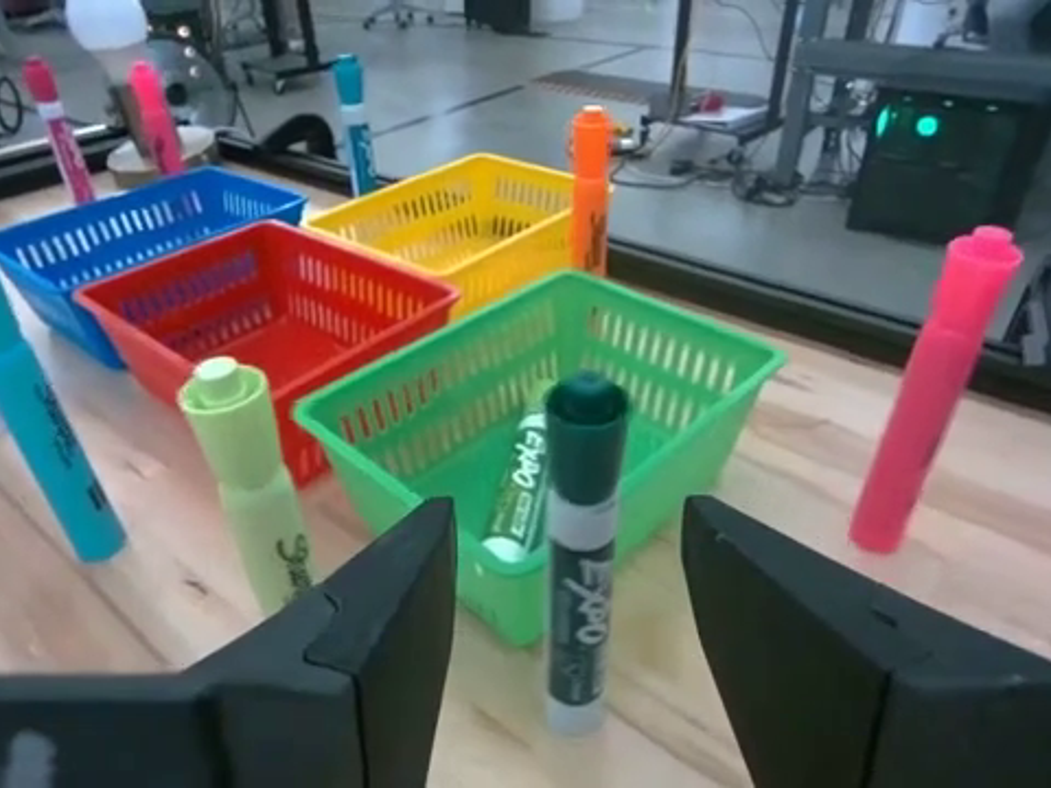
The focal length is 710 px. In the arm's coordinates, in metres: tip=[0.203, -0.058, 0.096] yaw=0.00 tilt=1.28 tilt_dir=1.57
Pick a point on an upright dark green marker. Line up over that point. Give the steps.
Upright dark green marker: pixel (579, 546)
Where the gripper would land: below the image
Gap right in the image ~ 0.007 m
Gap up in the image ~ 0.033 m
Image right, in the arm's axes = (cos(yaw), sin(yaw)) = (cos(0.00), sin(0.00)) = (1.000, 0.000)
Image up, in the arm's axes = (-sin(yaw), cos(yaw)) = (0.000, 1.000)
Move = gap right * image right + gap up * image up = 0.007 * (1.000, 0.000) + 0.033 * (0.000, 1.000) = (0.007, 0.033) m
Target = tip + move = (0.203, -0.058) + (0.007, 0.033) = (0.210, -0.025) m
Length of the move = sqrt(0.007**2 + 0.033**2) = 0.034 m
Lined up already (within 0.02 m)? 0.034 >= 0.02, so no
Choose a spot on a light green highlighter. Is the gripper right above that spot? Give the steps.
Light green highlighter: pixel (250, 487)
Where the gripper would land: below the image
Gap right in the image ~ -0.068 m
Gap up in the image ~ 0.041 m
Image right, in the arm's axes = (cos(yaw), sin(yaw)) = (cos(0.00), sin(0.00)) = (1.000, 0.000)
Image up, in the arm's axes = (-sin(yaw), cos(yaw)) = (0.000, 1.000)
Move = gap right * image right + gap up * image up = -0.068 * (1.000, 0.000) + 0.041 * (0.000, 1.000) = (-0.068, 0.041) m
Target = tip + move = (0.203, -0.058) + (-0.068, 0.041) = (0.135, -0.017) m
Length of the move = sqrt((-0.068)**2 + 0.041**2) = 0.079 m
Lined up (within 0.02 m)? 0.079 >= 0.02, so no
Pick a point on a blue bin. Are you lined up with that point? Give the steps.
Blue bin: pixel (128, 219)
Where the gripper would land: below the image
Gap right in the image ~ -0.247 m
Gap up in the image ~ 0.348 m
Image right, in the arm's axes = (cos(yaw), sin(yaw)) = (cos(0.00), sin(0.00)) = (1.000, 0.000)
Image up, in the arm's axes = (-sin(yaw), cos(yaw)) = (0.000, 1.000)
Move = gap right * image right + gap up * image up = -0.247 * (1.000, 0.000) + 0.348 * (0.000, 1.000) = (-0.247, 0.348) m
Target = tip + move = (0.203, -0.058) + (-0.247, 0.348) = (-0.044, 0.290) m
Length of the move = sqrt((-0.247)**2 + 0.348**2) = 0.427 m
Lined up (within 0.02 m)? 0.427 >= 0.02, so no
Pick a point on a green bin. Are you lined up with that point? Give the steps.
Green bin: pixel (677, 384)
Where the gripper would land: below the image
Gap right in the image ~ 0.065 m
Gap up in the image ~ 0.170 m
Image right, in the arm's axes = (cos(yaw), sin(yaw)) = (cos(0.00), sin(0.00)) = (1.000, 0.000)
Image up, in the arm's axes = (-sin(yaw), cos(yaw)) = (0.000, 1.000)
Move = gap right * image right + gap up * image up = 0.065 * (1.000, 0.000) + 0.170 * (0.000, 1.000) = (0.065, 0.170) m
Target = tip + move = (0.203, -0.058) + (0.065, 0.170) = (0.268, 0.112) m
Length of the move = sqrt(0.065**2 + 0.170**2) = 0.182 m
Lined up (within 0.02 m)? 0.182 >= 0.02, so no
